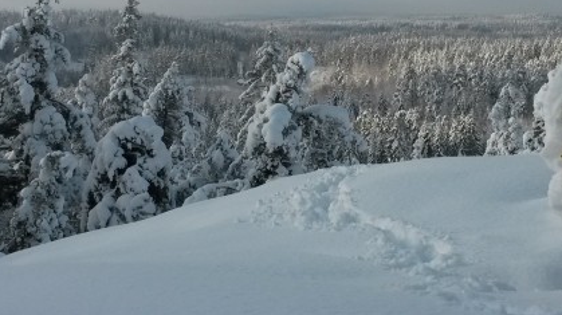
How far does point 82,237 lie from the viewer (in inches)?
647

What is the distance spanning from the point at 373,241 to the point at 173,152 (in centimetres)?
2011

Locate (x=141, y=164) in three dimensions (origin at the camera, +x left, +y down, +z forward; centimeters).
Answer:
(429, 16, 2328)

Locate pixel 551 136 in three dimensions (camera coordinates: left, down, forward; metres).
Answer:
(-2.79, -0.22, 7.31)

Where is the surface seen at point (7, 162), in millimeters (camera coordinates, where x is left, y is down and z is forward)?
(8883, 115, 24763)

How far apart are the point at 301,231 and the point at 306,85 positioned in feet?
43.6

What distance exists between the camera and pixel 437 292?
6.12 m

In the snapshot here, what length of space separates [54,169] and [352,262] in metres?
17.0

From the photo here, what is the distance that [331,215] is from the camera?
45.6 ft

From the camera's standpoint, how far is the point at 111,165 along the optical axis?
2315 centimetres

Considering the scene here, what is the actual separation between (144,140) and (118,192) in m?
1.81

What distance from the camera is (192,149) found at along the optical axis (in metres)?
31.9

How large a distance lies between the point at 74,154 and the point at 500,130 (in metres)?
36.1

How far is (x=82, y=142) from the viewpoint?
25007 mm

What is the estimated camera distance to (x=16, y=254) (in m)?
16.9

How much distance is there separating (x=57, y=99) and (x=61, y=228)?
415cm

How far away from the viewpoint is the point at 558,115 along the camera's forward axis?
7130 millimetres

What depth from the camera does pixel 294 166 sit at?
25912 millimetres
